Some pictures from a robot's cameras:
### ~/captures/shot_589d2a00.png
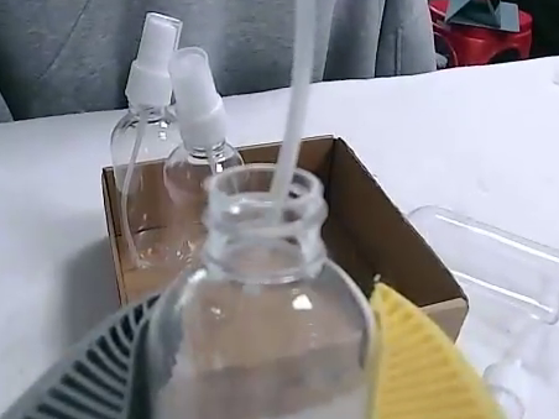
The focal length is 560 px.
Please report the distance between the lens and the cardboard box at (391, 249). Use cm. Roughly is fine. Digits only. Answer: 32
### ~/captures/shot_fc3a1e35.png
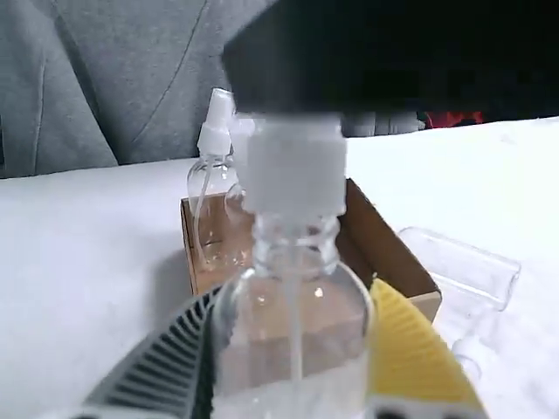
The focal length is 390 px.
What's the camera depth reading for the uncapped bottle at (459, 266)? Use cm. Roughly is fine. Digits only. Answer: 35
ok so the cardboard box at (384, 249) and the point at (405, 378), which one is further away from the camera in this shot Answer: cardboard box at (384, 249)
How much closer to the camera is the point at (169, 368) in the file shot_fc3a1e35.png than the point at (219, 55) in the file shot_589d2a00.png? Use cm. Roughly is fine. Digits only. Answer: 41
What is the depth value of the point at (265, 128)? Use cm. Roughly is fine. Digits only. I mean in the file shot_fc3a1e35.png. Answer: 8
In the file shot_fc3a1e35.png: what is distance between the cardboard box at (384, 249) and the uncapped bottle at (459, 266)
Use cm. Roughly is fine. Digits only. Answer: 7
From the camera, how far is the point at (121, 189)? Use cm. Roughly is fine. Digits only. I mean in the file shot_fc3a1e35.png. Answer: 46
